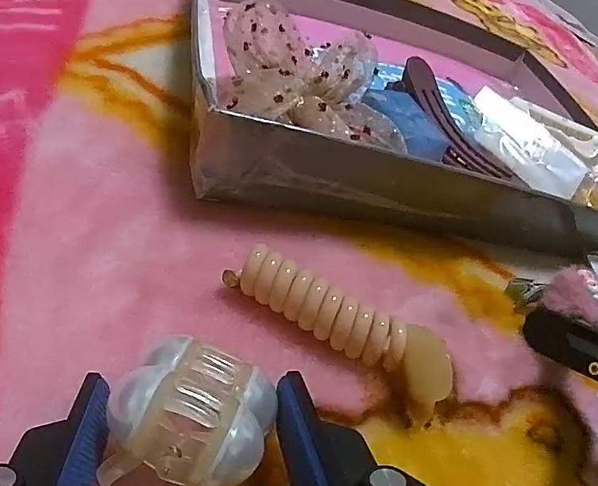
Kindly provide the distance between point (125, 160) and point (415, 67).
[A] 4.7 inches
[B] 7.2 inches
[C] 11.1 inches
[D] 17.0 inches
B
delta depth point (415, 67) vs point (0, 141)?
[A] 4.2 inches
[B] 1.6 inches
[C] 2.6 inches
A
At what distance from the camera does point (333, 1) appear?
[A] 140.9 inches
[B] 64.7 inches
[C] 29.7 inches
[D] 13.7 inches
D
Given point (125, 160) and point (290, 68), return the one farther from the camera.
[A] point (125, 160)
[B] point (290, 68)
B
